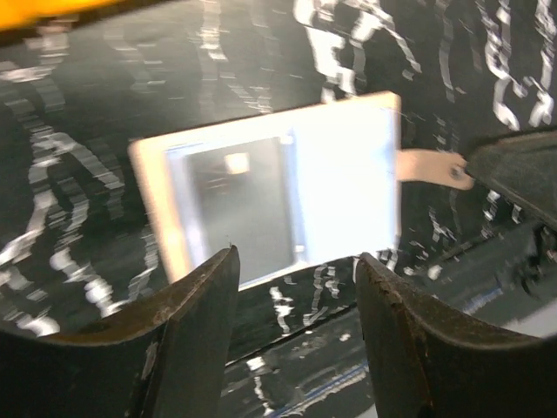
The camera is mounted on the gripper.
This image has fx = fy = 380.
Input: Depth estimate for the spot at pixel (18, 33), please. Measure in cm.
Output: 16.3
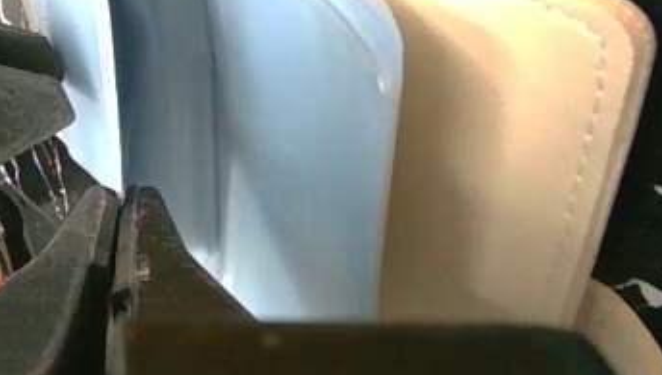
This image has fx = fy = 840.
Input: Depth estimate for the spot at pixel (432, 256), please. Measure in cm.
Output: 13.1
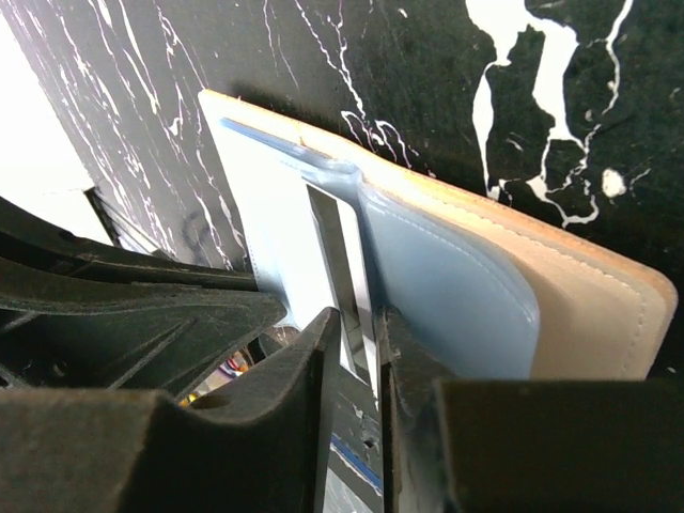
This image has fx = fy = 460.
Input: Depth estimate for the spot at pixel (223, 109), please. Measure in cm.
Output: 15.4
